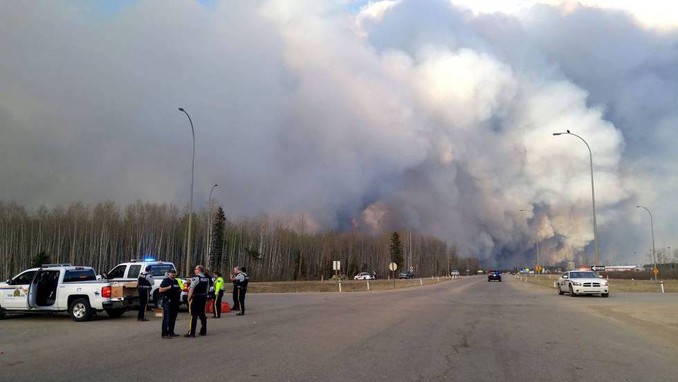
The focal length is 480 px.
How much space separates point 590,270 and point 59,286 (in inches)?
1172

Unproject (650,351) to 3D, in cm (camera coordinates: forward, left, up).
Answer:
(985, -646, -333)

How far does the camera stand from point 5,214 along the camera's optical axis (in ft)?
208

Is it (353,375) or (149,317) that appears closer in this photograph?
(353,375)

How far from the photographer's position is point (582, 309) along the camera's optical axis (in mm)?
20031

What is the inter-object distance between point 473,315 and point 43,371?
13983mm

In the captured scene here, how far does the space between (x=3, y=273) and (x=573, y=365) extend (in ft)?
225

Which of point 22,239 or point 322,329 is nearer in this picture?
point 322,329

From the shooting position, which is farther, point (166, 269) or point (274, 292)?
point (274, 292)

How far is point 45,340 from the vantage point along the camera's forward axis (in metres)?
11.9

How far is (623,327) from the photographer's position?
14.0 meters

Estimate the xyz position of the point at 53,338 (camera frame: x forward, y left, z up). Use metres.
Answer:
(12.26, 7.36, -3.79)

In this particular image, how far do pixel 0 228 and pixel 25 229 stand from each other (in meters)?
2.98

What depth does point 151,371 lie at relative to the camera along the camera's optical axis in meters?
7.82

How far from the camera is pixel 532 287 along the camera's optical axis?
46.6m

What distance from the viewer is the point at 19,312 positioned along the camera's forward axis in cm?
1664

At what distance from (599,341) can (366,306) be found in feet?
40.4

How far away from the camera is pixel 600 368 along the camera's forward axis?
8117 millimetres

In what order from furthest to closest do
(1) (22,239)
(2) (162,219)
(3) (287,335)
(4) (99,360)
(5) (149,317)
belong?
(2) (162,219)
(1) (22,239)
(5) (149,317)
(3) (287,335)
(4) (99,360)

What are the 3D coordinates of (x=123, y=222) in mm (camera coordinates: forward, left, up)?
(71625, 32479, -4744)

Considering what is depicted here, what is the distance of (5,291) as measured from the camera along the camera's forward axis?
16.6m

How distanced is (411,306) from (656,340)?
11248mm

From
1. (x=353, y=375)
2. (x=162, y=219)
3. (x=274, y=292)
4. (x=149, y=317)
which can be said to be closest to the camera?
(x=353, y=375)
